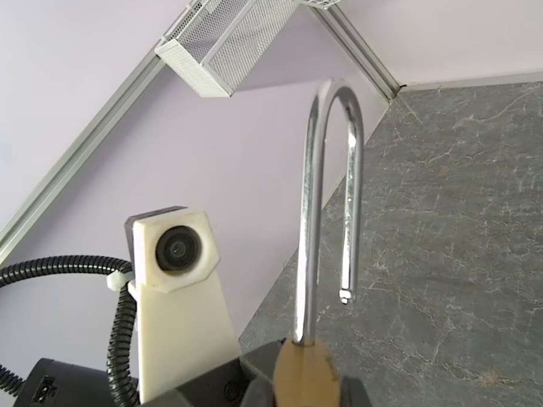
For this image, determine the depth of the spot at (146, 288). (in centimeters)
19.0cm
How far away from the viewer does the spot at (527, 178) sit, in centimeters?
45.1cm
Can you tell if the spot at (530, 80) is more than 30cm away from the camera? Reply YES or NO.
YES
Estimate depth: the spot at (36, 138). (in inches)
24.4in
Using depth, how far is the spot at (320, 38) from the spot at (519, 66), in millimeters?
364mm
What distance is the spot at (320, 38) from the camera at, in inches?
30.2in
